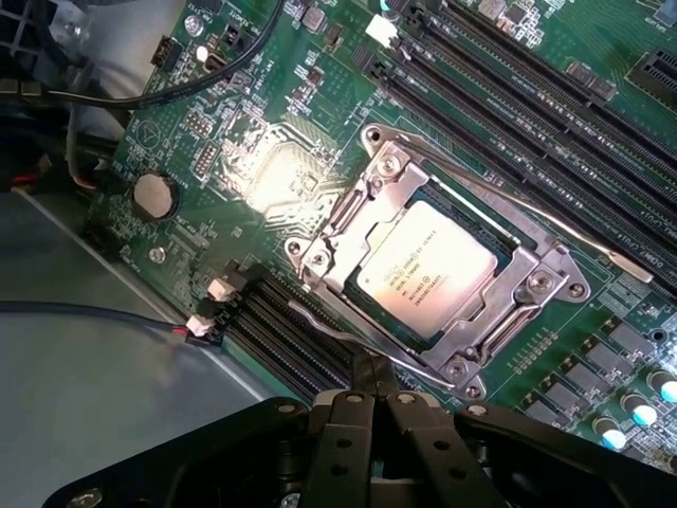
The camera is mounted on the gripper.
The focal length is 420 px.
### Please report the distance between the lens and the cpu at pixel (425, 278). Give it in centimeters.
Around 15.8 cm.

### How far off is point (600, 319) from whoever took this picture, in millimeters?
Around 151 mm.

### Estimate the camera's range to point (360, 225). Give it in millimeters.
Around 162 mm.

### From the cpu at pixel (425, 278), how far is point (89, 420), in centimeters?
Around 12.6 cm.

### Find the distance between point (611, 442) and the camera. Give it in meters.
Around 0.150 m.

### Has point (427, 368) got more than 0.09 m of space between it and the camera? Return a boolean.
True

